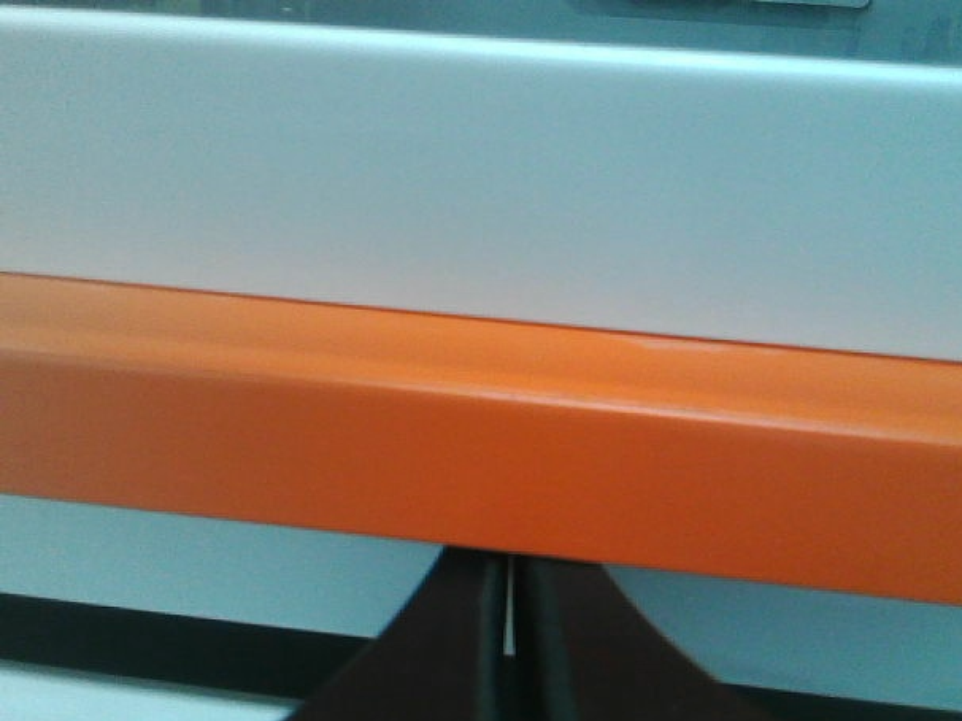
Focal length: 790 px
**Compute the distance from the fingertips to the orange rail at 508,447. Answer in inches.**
1.0 in

